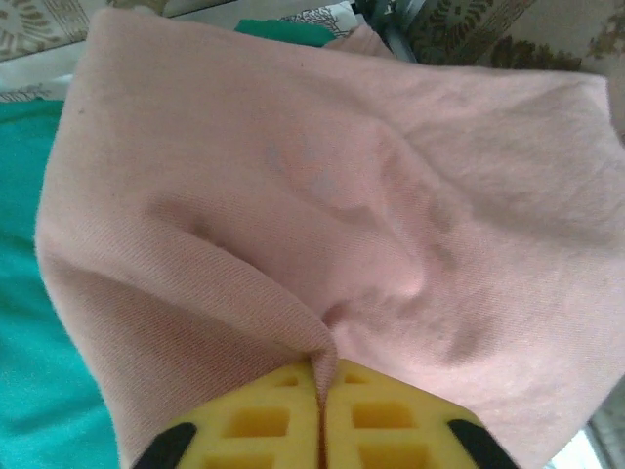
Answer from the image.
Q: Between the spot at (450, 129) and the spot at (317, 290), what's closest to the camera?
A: The nearer to the camera, of the spot at (450, 129) and the spot at (317, 290), is the spot at (317, 290).
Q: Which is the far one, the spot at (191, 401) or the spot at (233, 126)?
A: Of the spot at (191, 401) and the spot at (233, 126), the more remote from the camera is the spot at (233, 126).
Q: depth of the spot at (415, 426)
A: Along the camera's viewing axis, the spot at (415, 426) is 6.4 centimeters out.
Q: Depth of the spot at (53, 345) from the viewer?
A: In this image, the depth of the spot at (53, 345) is roughly 14.2 centimeters.
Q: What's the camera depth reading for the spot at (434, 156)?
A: The depth of the spot at (434, 156) is 16.6 centimeters.
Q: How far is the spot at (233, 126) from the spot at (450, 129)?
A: The actual distance between the spot at (233, 126) and the spot at (450, 129) is close to 9.9 centimeters.
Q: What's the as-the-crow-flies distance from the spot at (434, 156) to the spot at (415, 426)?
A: The 3D distance between the spot at (434, 156) and the spot at (415, 426) comes to 12.7 centimeters.
